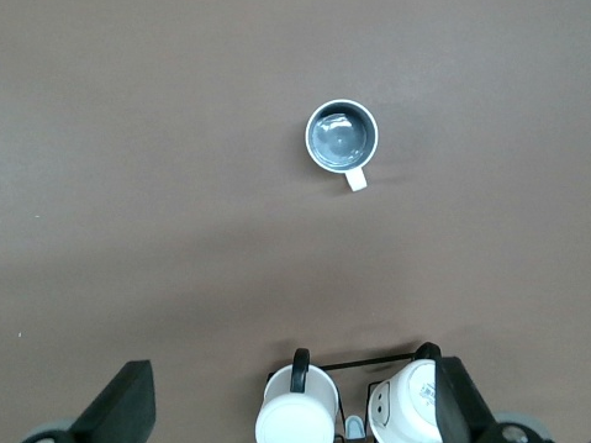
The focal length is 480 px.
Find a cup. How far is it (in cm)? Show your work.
Location: (294, 428)
Endpoints: (263, 401), (334, 420)
Apparent span = √((334 − 263)² + (420 − 401)²) = 73 px
Physical span ≈ 8.1 cm
Distance = focal length × physical span / apparent span = 480 × 8.1 / 73 = 53.3 cm
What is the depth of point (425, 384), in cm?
51.5
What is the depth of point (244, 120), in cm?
63.1
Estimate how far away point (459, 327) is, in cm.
65.6
